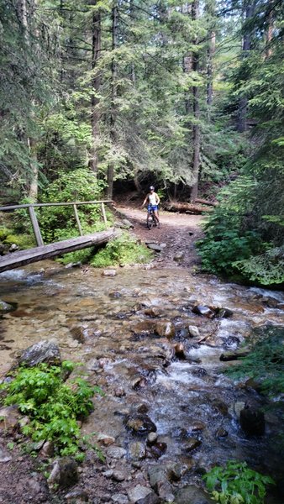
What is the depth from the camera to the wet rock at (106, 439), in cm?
350.6
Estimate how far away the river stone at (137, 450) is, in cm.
337.7
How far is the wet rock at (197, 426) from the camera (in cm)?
383.8
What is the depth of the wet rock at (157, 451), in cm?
344.3
